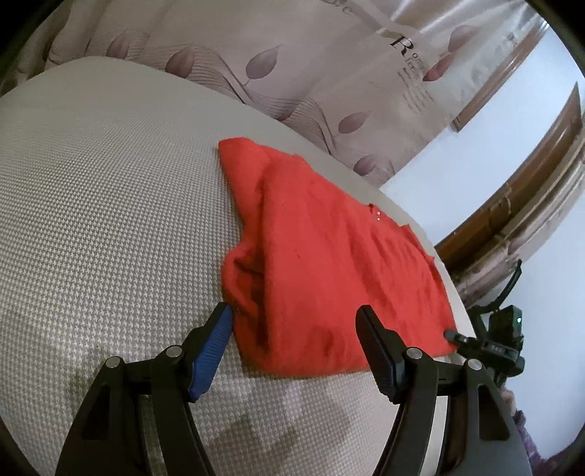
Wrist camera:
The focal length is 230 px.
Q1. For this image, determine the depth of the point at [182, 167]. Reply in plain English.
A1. The point at [182, 167] has a depth from the camera of 172 mm.

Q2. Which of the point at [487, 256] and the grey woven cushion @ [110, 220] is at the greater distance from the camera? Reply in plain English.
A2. Checking the point at [487, 256] against the grey woven cushion @ [110, 220], the farther from the camera turns out to be the point at [487, 256].

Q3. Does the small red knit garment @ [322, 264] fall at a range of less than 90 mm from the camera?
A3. no

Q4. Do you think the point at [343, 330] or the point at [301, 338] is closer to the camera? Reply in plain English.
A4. Of the two, the point at [343, 330] and the point at [301, 338], the one nearest the camera is the point at [301, 338].

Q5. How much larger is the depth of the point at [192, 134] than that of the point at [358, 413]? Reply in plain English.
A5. The depth gap between the point at [358, 413] and the farther point at [192, 134] is 87 mm.

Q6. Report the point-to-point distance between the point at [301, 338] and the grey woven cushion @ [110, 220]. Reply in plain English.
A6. Measured point to point, the point at [301, 338] and the grey woven cushion @ [110, 220] are 134 mm apart.

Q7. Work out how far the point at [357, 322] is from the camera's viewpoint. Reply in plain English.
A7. The point at [357, 322] sits 109 mm from the camera.

